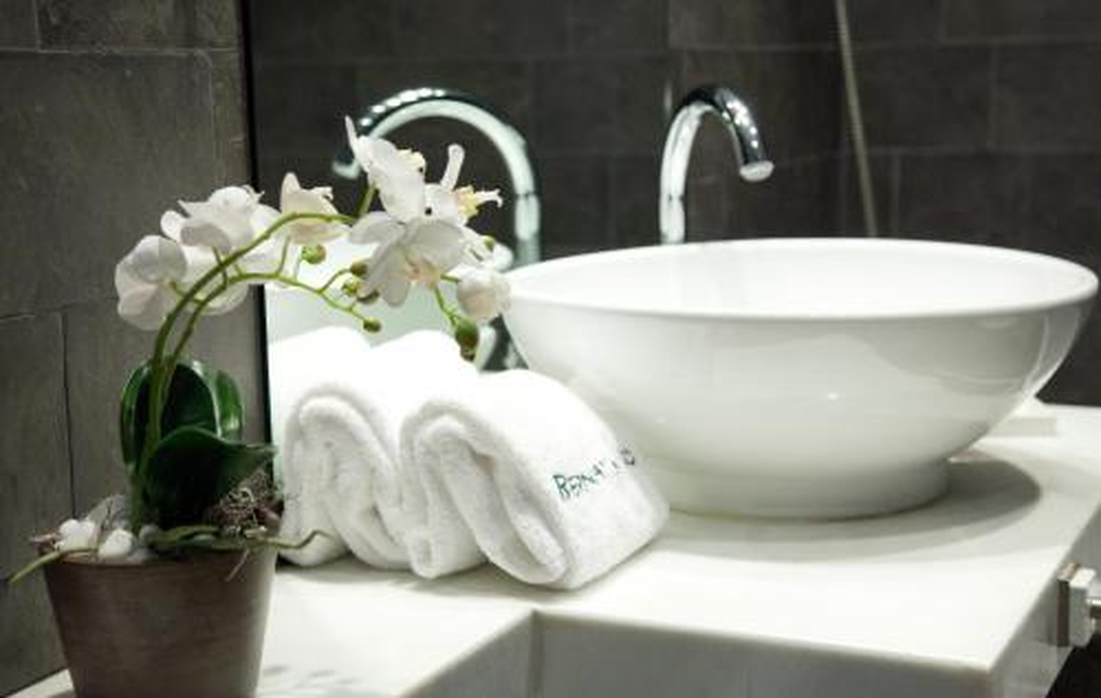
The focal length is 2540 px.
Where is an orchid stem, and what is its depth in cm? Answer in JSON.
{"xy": [168, 368], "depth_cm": 133.2}
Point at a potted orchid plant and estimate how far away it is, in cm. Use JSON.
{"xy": [188, 419], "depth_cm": 137.1}
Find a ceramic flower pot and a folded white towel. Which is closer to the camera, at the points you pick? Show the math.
Ceramic flower pot: pixel (164, 624), depth ≈ 132.0 cm
Folded white towel: pixel (525, 483), depth ≈ 152.0 cm
Depths: 132.0 < 152.0
Closer: ceramic flower pot
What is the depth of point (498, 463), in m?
1.525
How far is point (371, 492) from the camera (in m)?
1.568
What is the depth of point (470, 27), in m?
1.930
